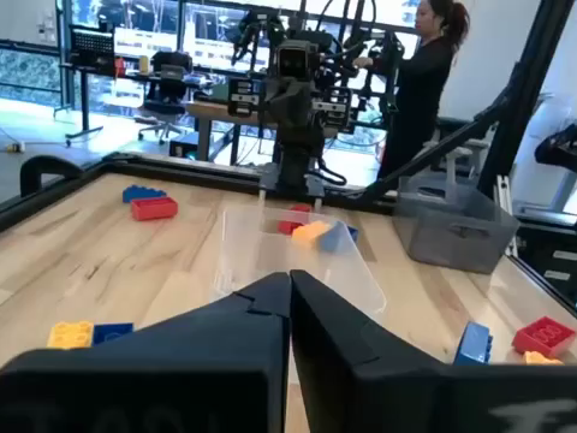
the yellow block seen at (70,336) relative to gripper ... left by 15.6 cm, then down by 13.7 cm, then forward by 16.2 cm
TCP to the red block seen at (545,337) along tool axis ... 23.7 cm
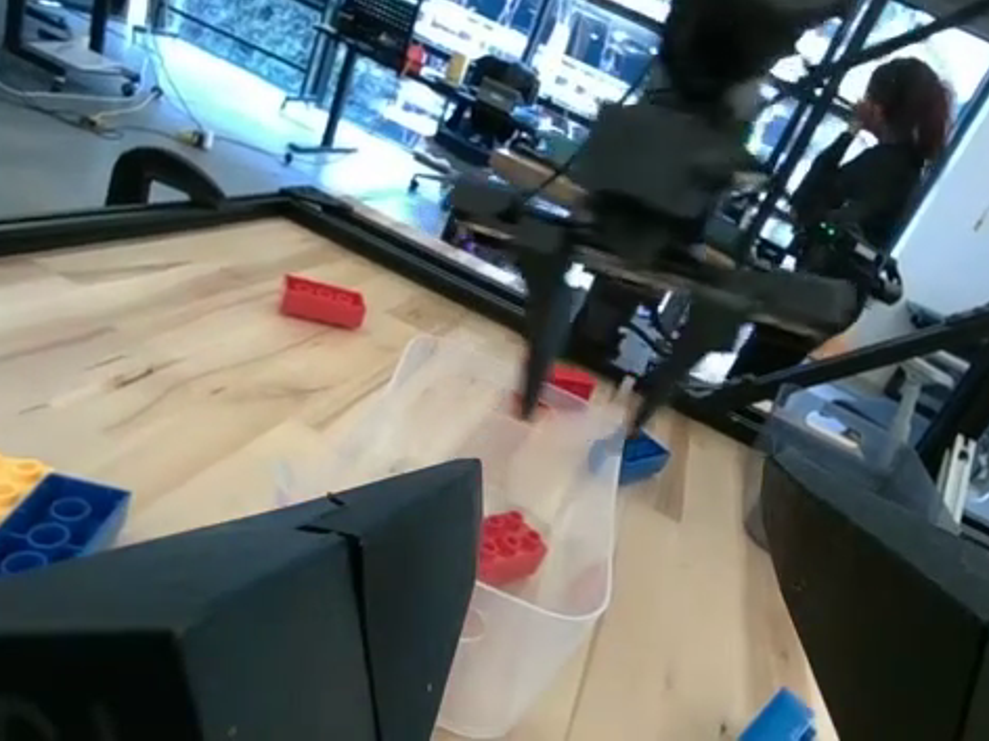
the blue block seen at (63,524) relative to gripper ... left by 20.6 cm, then down by 9.1 cm, then forward by 13.0 cm
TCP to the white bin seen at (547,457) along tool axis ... 35.7 cm
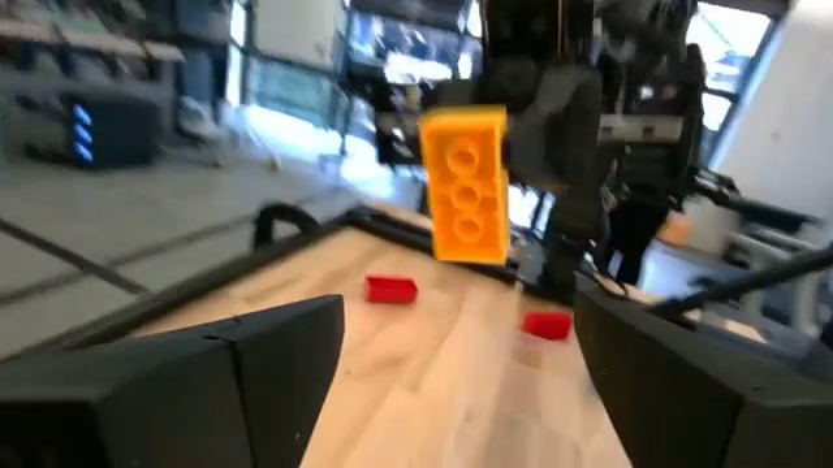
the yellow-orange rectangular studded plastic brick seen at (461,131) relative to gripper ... right by 0.6 cm, then up by 3.7 cm, then forward by 8.0 cm
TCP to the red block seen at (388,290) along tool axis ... 38.1 cm
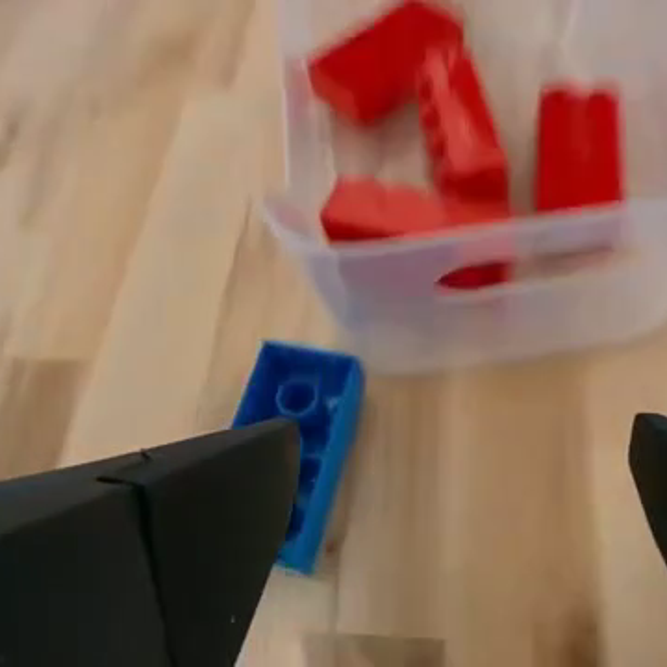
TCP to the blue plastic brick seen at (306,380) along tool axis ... 7.7 cm
